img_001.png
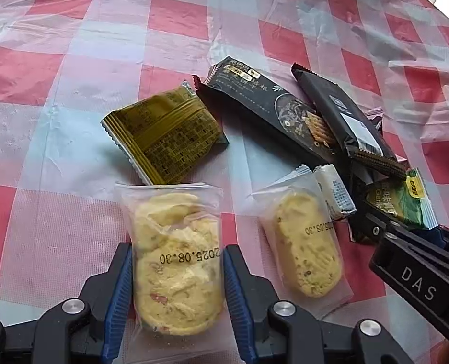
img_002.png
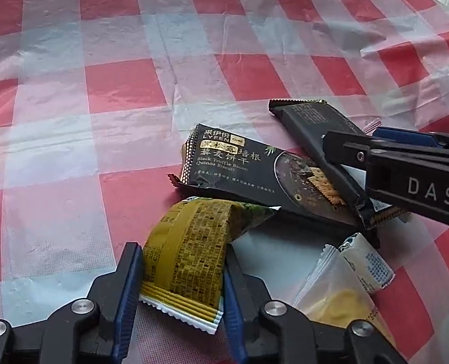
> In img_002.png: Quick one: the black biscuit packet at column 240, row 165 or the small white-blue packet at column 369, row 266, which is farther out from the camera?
the black biscuit packet
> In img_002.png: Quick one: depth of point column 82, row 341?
6.4 cm
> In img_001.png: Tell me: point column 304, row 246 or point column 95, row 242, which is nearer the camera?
point column 95, row 242
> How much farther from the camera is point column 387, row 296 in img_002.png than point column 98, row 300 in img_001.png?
7.5 cm
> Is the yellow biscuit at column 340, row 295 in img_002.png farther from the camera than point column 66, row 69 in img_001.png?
no
